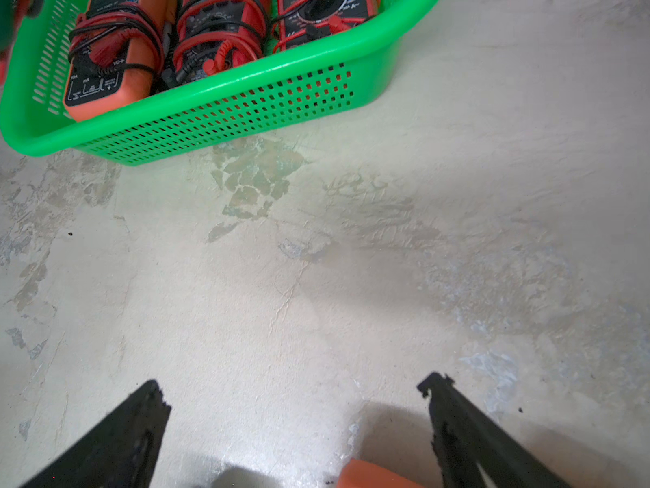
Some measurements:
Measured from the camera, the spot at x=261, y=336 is 22.6 cm away.
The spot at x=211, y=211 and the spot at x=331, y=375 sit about 18.0 cm from each other.
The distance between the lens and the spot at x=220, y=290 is 24.3 cm.
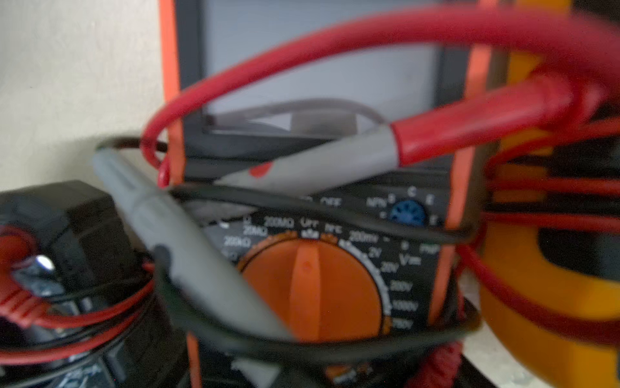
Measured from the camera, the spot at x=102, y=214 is 7.9 cm away.
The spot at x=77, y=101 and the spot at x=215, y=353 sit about 12.5 cm from each other.
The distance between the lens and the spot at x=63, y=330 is 7.1 cm.
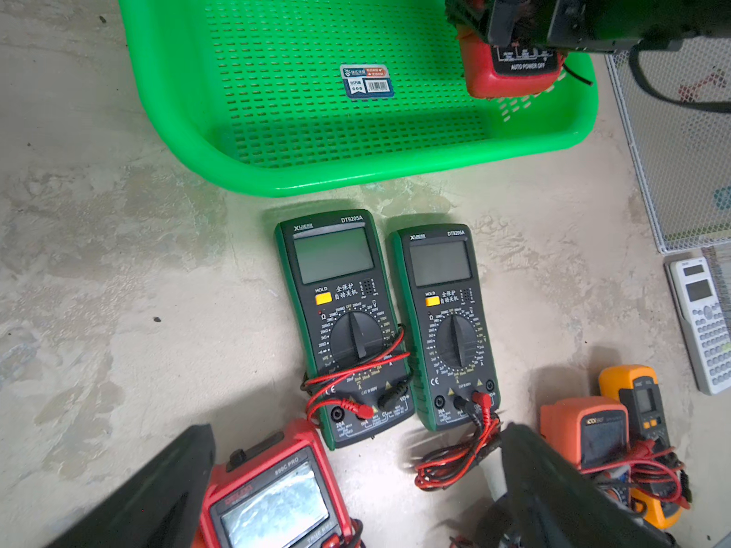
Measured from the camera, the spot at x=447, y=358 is 27.0 cm away.
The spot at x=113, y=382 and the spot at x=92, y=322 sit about 4.2 cm from each other.
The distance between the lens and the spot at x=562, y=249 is 37.3 cm.
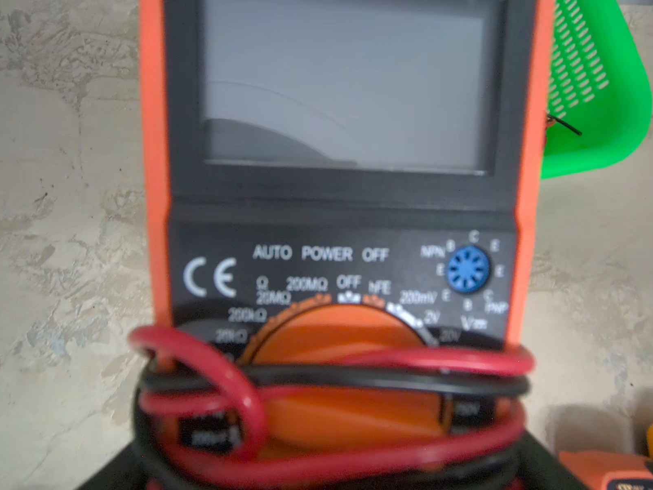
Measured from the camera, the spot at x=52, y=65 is 29.3 cm away.
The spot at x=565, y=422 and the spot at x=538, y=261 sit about 14.6 cm from each other.
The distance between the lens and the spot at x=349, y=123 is 5.9 cm.
